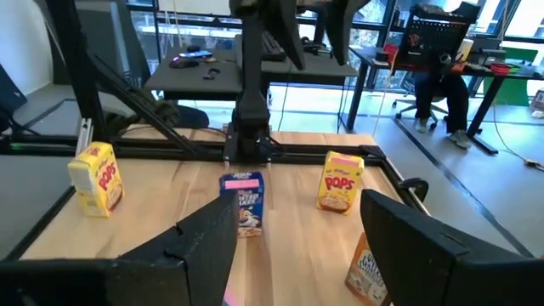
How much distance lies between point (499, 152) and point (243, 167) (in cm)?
318.1

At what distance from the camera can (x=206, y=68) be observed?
1187mm

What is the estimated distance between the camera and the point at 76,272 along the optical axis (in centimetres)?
3.5

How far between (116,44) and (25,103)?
2.02 meters

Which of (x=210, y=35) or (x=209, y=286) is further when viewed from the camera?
(x=210, y=35)

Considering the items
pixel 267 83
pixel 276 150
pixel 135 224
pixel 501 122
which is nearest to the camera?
pixel 135 224

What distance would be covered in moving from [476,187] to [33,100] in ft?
13.78

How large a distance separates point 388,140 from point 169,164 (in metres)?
2.56

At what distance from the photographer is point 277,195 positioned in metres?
0.63

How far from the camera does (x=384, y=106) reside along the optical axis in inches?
141.09

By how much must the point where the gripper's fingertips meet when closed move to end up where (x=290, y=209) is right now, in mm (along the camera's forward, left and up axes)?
(485, -17, -101)

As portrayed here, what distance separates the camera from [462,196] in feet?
6.98

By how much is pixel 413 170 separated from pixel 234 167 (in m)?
2.13

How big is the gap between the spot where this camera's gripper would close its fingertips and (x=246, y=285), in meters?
0.38

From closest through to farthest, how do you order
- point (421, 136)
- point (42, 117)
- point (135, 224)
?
point (135, 224), point (42, 117), point (421, 136)

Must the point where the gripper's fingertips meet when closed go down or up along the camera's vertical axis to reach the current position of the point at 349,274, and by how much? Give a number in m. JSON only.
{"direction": "down", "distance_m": 0.173}

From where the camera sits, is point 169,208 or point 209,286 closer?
point 209,286

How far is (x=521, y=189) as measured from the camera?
2.29 metres

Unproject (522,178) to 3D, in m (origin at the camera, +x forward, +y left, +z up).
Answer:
(2.415, -2.164, -0.223)

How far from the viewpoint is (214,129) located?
2.780ft

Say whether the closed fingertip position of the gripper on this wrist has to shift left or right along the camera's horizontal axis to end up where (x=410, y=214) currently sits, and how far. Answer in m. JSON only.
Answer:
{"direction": "right", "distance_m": 0.028}

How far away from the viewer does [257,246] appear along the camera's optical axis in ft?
1.64

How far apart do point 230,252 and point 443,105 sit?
12.512 feet

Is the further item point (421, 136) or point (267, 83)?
point (421, 136)

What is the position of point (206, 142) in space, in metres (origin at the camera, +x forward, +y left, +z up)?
(0.760, 0.196, 0.031)

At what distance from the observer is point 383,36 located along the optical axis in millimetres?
3540

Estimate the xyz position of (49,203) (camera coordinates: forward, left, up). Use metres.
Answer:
(0.558, 0.466, -0.102)
